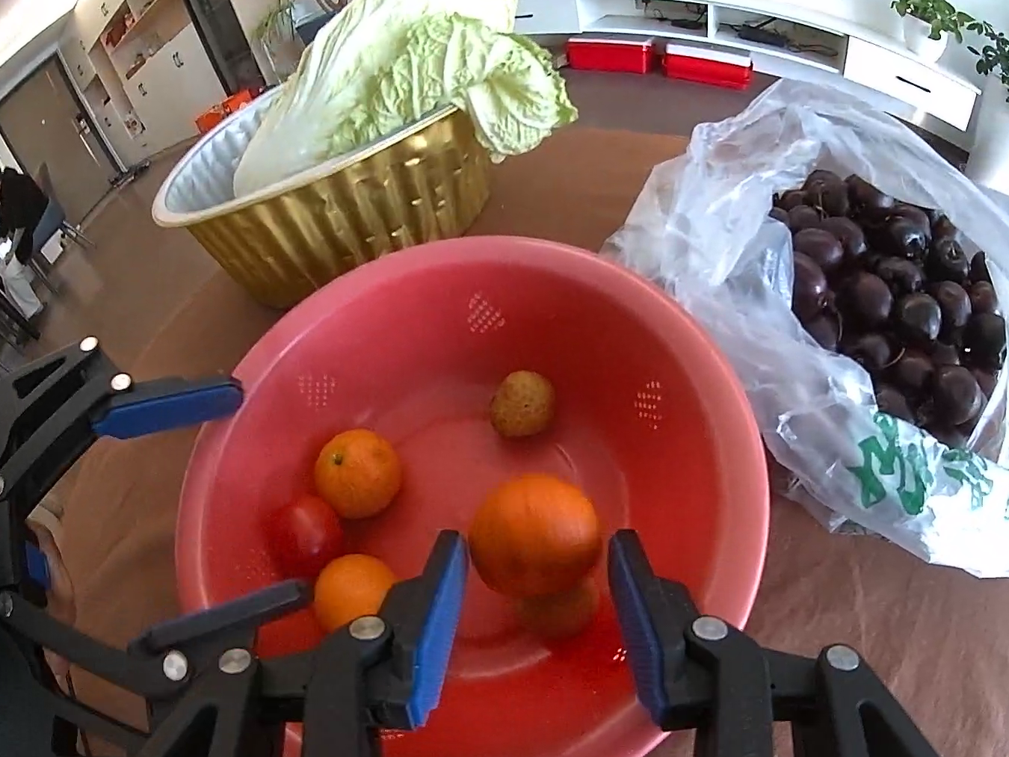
- From the camera, how far is the large orange @ 536,533?
- 11.1 cm
- What's nearer the camera in this picture, the smaller orange @ 353,584 or the red bowl?
- the smaller orange
- Not the length, the width: how wide is the small brown fruit @ 524,402?
- 2.4 cm
- Give me the depth of the small brown fruit @ 524,402.
- 17.4 cm
